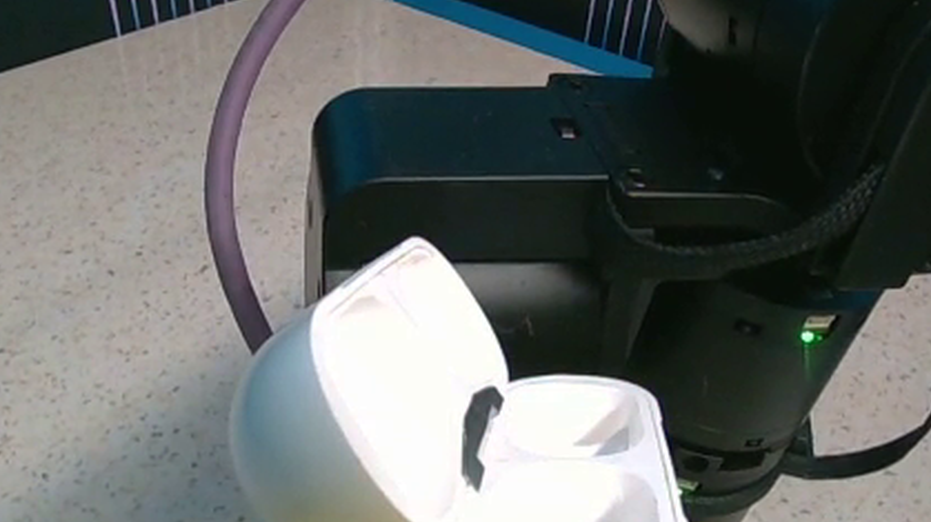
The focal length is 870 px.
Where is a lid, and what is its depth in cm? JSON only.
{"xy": [354, 403], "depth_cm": 6.1}
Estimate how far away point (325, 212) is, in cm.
14.5
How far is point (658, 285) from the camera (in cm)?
18.2
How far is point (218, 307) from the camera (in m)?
0.448
